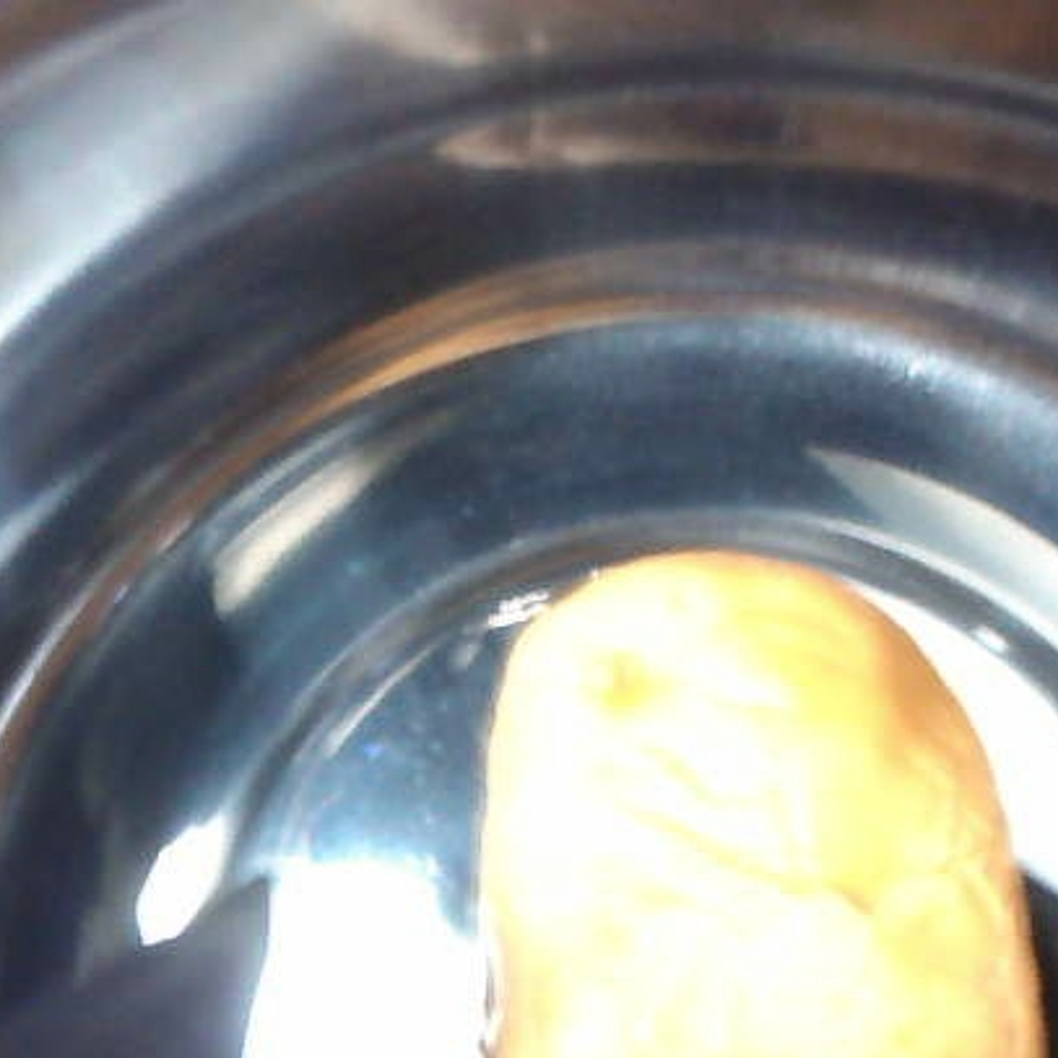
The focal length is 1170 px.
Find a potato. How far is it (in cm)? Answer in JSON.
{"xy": [749, 911], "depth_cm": 9.3}
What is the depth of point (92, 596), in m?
0.13
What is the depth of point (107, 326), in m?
0.11
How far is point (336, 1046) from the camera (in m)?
0.15
